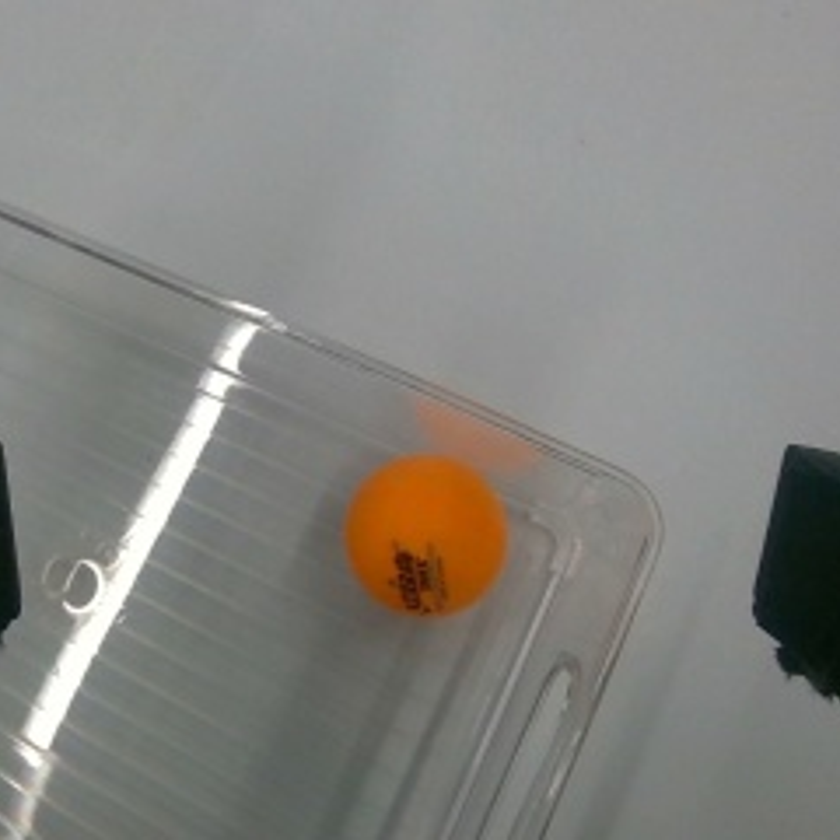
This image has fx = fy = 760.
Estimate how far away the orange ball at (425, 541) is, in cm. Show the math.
Physical span ≈ 3.8 cm
Endpoints: (425, 453), (425, 614)
Span in the image = 614 − 453 = 161 px
Depth = focal length × physical span / span in the image = 760 × 3.8 / 161 = 17.9 cm
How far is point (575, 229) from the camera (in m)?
0.23
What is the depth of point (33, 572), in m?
0.24
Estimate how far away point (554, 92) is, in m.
0.24
